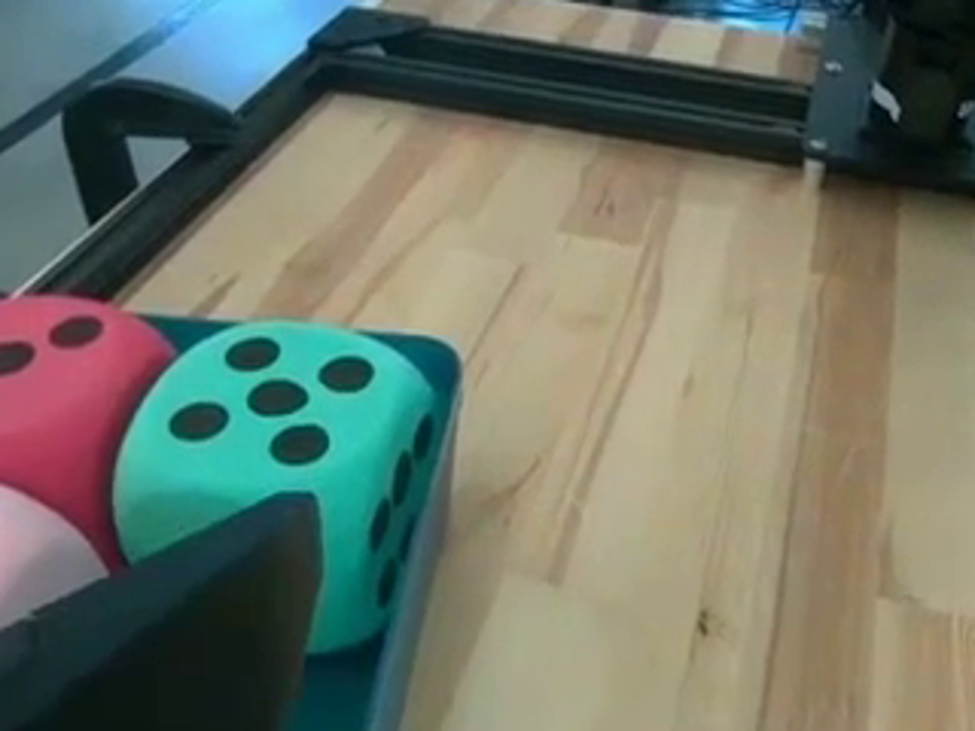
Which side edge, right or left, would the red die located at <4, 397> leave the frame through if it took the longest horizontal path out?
right
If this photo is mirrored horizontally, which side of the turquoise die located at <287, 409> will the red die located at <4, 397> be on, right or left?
right
